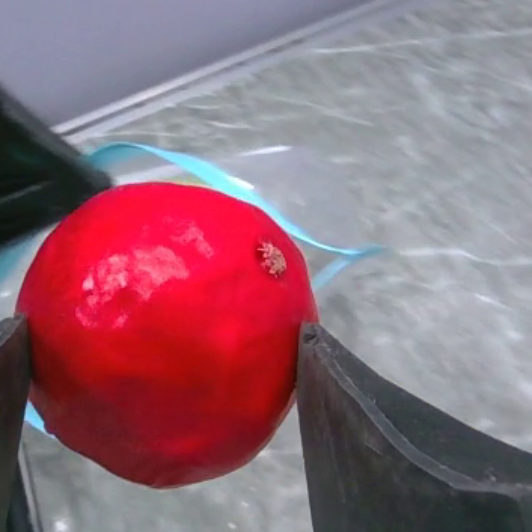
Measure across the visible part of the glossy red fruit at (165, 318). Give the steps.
Actual size ≈ 6.3 cm
Edges: (38, 249), (294, 388)
Apparent size = sqrt((294 - 38)^2 + (388 - 249)^2) = 291 px
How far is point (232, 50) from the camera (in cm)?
65.7
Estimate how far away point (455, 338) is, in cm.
44.3
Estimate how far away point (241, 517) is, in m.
0.410
